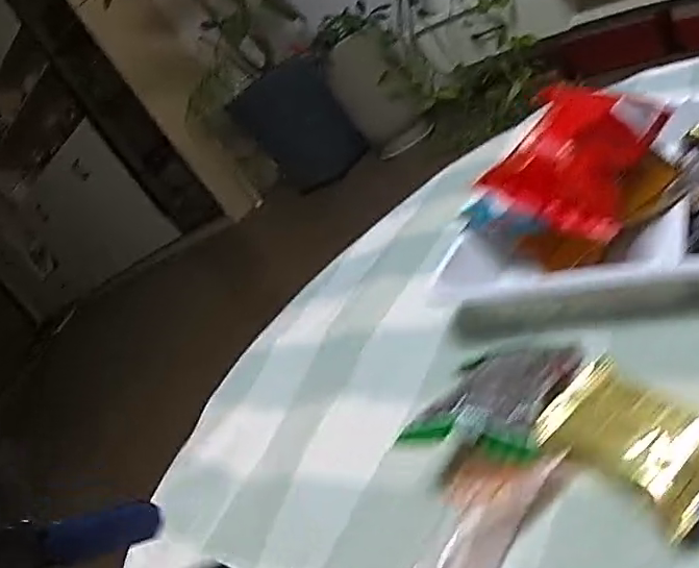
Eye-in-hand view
nearer to lens (the point at (591, 243) / the point at (246, 300)) = the point at (591, 243)
farther from camera (the point at (605, 2) vs the point at (215, 73)) = the point at (215, 73)
depth of the point at (47, 331) = 4.3 metres
the point at (76, 419) distance from viewpoint = 2.7 metres
range the point at (76, 419) to the point at (644, 356) = 2.8 metres
